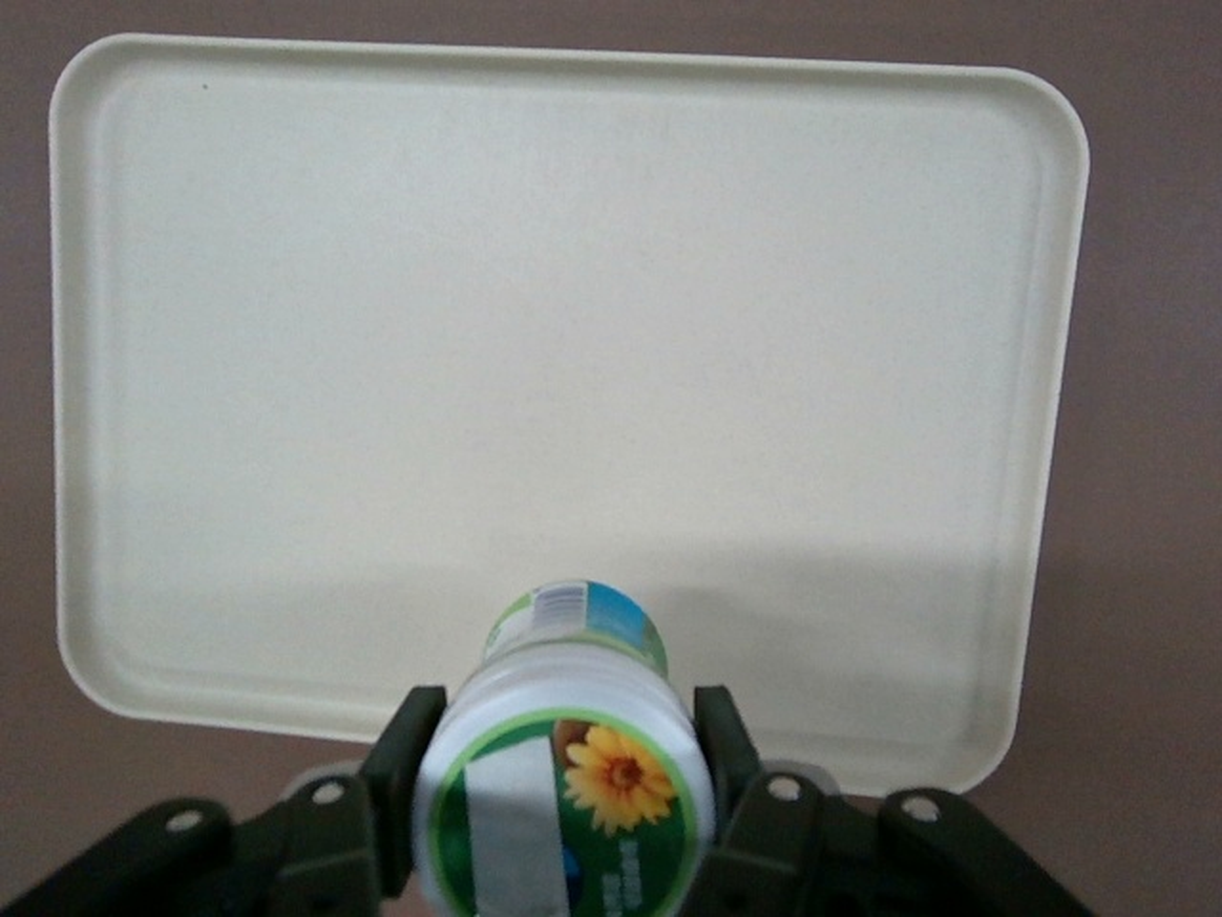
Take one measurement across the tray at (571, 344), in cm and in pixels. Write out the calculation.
Real span ≈ 38.7 cm
Opposite edges: (56, 395), (1053, 436)
Span in pixels = √((1053 - 56)² + (436 - 395)²) = 998 px
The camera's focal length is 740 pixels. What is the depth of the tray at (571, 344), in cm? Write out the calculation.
Distance from the camera = focal length · real span / span in pixels = 740 · 38.7 / 998 = 28.7 cm
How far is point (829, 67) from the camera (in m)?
0.260
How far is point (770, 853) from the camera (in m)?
0.088
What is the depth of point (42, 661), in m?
0.312
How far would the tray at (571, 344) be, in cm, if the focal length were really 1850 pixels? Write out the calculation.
Distance from the camera = focal length · real span / span in pixels = 1850 · 38.7 / 998 = 71.7 cm
